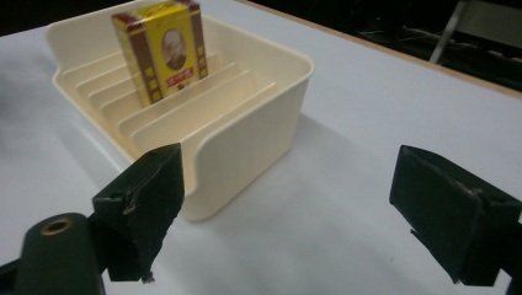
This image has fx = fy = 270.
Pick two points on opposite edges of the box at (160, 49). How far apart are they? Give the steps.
True span ≈ 6.1 cm
Endpoints: (127, 61), (202, 35)
Span in the image = √((202 - 127)² + (61 - 35)²) = 79 px
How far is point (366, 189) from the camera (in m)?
0.238
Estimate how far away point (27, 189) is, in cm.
23.5
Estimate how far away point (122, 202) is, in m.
0.060
